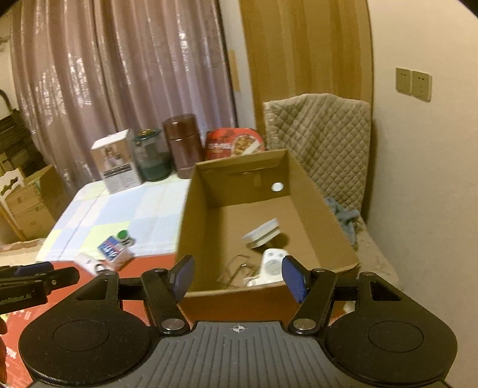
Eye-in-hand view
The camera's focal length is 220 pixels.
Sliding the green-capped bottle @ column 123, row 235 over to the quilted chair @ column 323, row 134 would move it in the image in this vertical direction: up.
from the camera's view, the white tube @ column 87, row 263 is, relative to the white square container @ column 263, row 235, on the left.
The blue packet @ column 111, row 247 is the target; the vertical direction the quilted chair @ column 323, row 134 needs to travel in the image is down.
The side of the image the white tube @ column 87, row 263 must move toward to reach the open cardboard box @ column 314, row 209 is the right.
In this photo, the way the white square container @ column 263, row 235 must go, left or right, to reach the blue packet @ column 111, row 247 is left.
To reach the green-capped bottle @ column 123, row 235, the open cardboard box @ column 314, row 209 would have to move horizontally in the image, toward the left.
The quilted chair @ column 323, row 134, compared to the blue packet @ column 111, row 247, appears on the right side in the image.
